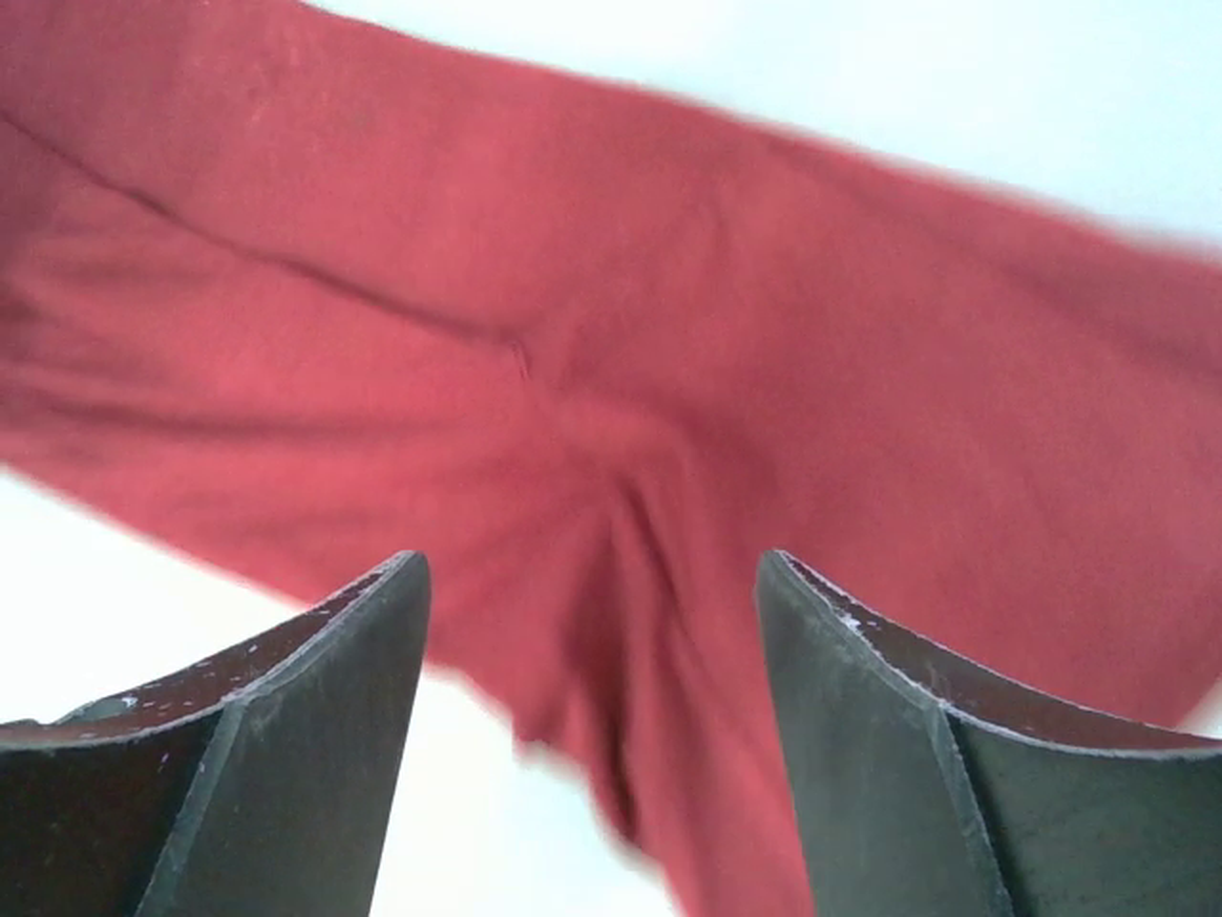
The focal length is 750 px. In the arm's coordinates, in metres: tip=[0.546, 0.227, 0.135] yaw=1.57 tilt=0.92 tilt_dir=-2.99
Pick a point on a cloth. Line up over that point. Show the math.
Cloth: at (358, 291)
Spot straight below the gripper: (653, 536)
Offset right in the image ≈ -0.105 m
Offset up in the image ≈ 0.085 m
Image right, in the arm's axes = (cos(yaw), sin(yaw)) = (cos(1.57), sin(1.57)) = (0.001, 1.000)
Image up, in the arm's axes = (-sin(yaw), cos(yaw)) = (-1.000, 0.001)
Move = offset right × image right + offset up × image up = -0.105 × (0.001, 1.000) + 0.085 × (-1.000, 0.001) = (-0.085, -0.105) m
Target = tip + move = (0.546, 0.227) + (-0.085, -0.105) = (0.461, 0.122) m
Distance to move = √((-0.085)² + (-0.105)²) = 0.135 m
Already lined up (within 0.02 m)? 0.135 ≥ 0.02, so no
